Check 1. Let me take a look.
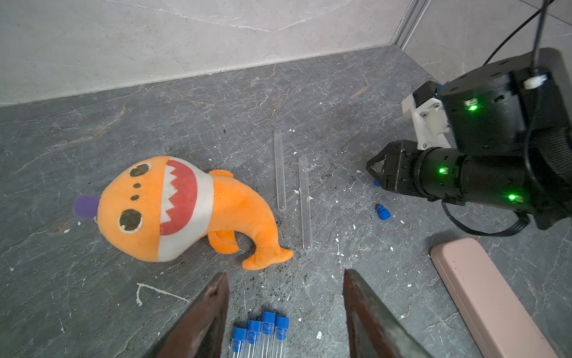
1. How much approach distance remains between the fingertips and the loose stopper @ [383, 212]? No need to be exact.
The loose stopper @ [383, 212]: 20 centimeters.
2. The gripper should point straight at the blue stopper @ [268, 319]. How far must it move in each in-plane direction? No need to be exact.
Roughly 2 centimeters left and 17 centimeters down.
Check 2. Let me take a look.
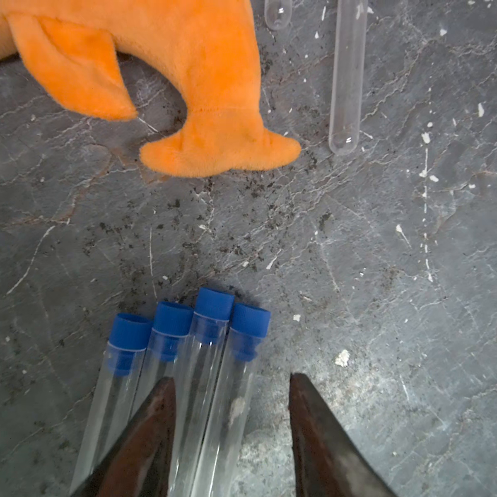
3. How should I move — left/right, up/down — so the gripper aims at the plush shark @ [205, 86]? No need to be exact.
Needs 1 centimeter left and 9 centimeters up to point at the plush shark @ [205, 86].
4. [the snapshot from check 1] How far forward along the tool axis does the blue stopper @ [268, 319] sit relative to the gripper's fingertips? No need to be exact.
That'd be 8 centimeters.
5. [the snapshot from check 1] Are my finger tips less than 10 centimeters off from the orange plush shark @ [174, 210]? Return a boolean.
false
